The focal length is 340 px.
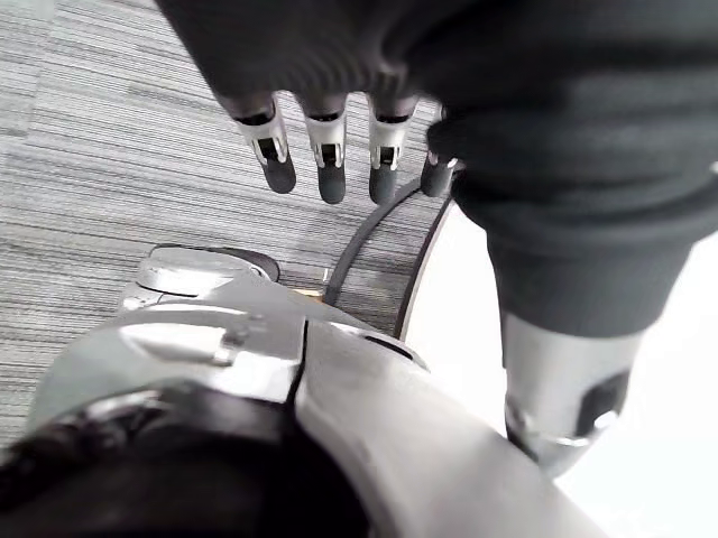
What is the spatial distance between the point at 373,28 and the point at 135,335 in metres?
0.088

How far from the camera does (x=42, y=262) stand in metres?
0.508

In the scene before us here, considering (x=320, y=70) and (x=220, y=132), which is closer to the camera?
(x=320, y=70)

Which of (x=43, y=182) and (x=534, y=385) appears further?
(x=43, y=182)

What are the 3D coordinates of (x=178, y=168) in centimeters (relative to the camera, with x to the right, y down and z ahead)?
(-30.2, -17.7, 54.2)

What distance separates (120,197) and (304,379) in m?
0.592

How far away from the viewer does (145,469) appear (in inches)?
2.56

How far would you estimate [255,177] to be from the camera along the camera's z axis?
559 mm

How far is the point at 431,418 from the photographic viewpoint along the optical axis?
0.282ft

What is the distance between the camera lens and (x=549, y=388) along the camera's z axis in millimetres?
71

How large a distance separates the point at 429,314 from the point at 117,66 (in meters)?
0.610

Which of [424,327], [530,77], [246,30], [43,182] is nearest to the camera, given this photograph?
[530,77]

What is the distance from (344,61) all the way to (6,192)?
68.5 centimetres

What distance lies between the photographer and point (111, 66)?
1.686ft

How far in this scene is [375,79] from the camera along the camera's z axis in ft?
0.248

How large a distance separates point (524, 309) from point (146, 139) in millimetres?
641

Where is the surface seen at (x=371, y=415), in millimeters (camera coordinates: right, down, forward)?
(1, 31, 78)

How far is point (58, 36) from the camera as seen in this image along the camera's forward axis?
0.498 m

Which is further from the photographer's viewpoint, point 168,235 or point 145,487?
point 168,235

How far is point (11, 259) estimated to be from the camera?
500mm

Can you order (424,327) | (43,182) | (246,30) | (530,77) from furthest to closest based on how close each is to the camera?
(43,182), (424,327), (246,30), (530,77)

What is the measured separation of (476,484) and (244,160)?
584 mm

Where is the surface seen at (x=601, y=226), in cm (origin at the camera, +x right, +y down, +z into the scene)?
(3.5, -0.8, 5.1)
